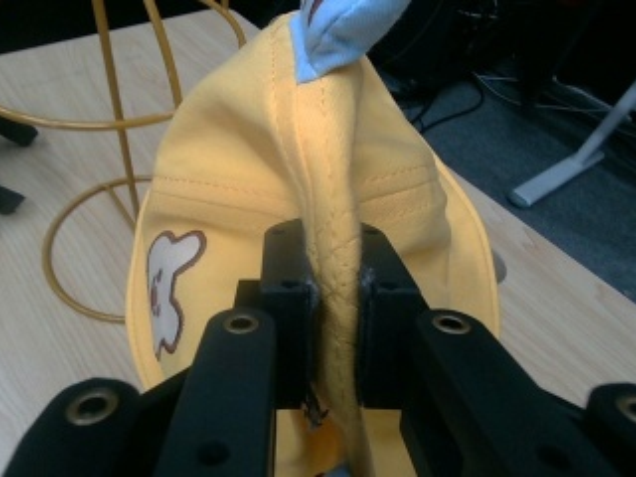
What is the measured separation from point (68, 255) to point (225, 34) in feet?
1.374

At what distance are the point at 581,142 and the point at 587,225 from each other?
45.2 centimetres

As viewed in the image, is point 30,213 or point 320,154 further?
point 30,213

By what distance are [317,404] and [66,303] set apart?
0.293 metres

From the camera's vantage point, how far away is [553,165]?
1504 millimetres

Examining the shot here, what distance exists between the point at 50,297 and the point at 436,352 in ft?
1.108

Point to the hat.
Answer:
(295, 169)

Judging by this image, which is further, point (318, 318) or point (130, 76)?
point (130, 76)

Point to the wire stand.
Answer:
(122, 124)

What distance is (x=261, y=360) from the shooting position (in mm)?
64

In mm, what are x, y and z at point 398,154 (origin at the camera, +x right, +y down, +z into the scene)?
(24, -26, 135)

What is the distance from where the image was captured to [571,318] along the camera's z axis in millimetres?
392

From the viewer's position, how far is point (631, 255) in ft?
4.394

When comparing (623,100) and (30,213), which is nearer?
(30,213)

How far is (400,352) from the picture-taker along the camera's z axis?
82mm

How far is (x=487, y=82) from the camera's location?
6.119 feet

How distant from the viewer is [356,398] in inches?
3.50

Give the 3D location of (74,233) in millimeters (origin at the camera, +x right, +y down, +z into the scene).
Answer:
(-212, -4, 358)

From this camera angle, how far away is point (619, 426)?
5.7cm
